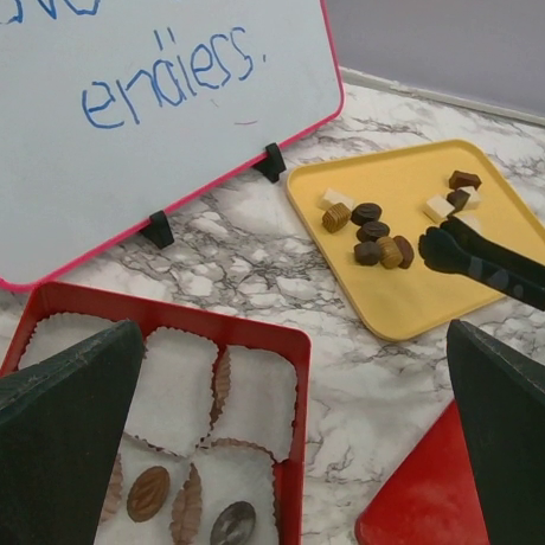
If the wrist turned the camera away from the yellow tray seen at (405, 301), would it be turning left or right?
Left
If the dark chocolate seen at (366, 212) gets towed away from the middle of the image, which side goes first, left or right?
Right
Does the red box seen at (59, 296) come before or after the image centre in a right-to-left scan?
After
